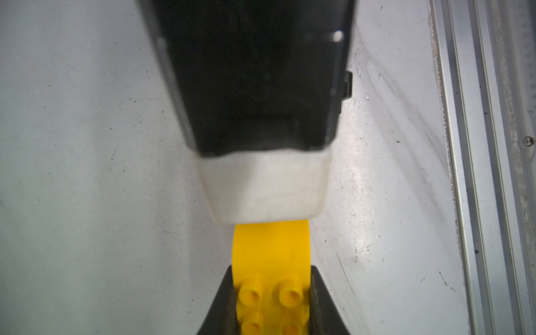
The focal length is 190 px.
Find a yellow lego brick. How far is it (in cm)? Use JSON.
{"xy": [270, 247], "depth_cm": 7.6}
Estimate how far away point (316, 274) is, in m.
0.08
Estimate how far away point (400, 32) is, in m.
0.20
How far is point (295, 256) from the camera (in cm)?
7.5
